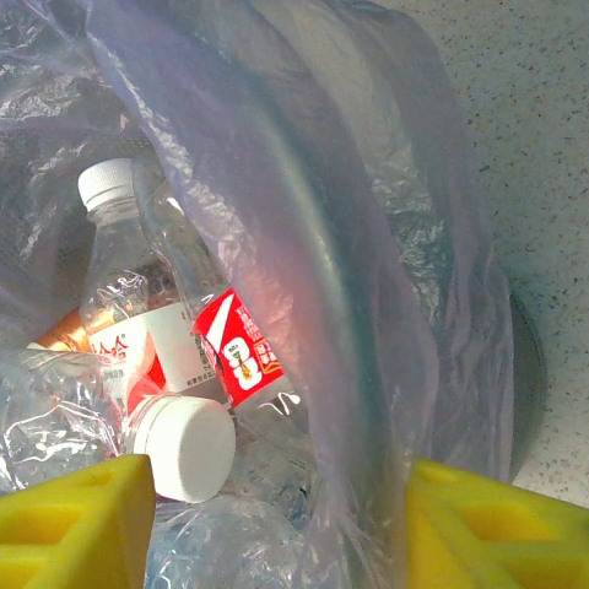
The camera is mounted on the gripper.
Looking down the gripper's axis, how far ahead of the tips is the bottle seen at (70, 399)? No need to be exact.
8 cm.

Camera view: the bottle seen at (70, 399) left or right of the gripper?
Left.

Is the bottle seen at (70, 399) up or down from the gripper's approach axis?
Down.

